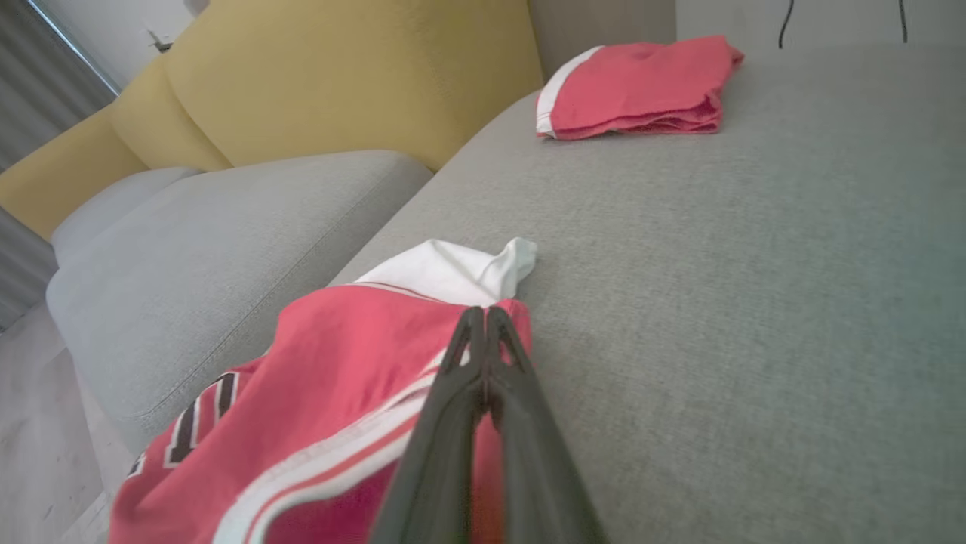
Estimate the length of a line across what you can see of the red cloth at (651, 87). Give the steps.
True span: about 14.5 cm
Endpoints: (541, 92), (724, 84)
Apparent span = sqrt((724 - 541)^2 + (92 - 84)^2) = 183 px
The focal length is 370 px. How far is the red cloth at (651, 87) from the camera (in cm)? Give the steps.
Distance = focal length * true span / apparent span = 370 * 14.5 / 183 = 29.3 cm
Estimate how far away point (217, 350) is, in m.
0.406
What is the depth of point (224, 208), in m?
0.645
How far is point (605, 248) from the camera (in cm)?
22.0
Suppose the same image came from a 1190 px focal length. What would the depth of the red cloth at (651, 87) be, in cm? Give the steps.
Distance = focal length * true span / apparent span = 1190 * 14.5 / 183 = 94.3 cm
